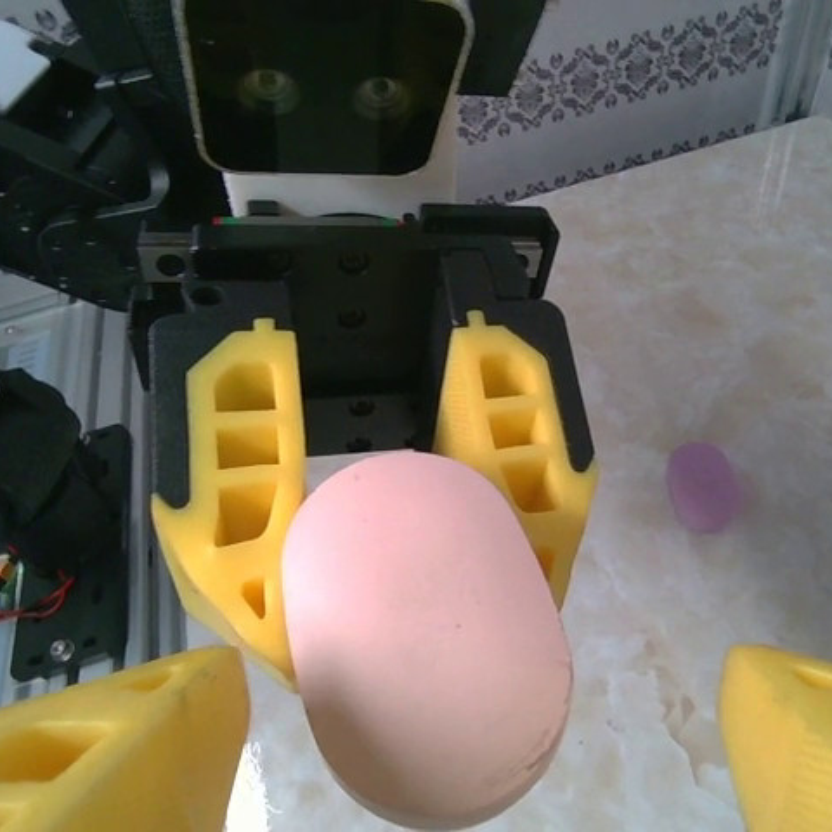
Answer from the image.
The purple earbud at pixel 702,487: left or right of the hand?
Right, that's it.
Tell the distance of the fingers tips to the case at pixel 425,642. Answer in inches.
The case at pixel 425,642 is 0.4 in away.
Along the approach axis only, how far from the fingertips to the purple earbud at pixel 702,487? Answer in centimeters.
Still 30.5 cm.
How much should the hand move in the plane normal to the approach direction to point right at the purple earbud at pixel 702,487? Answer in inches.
You'd move 5.6 in right and 6.1 in down.
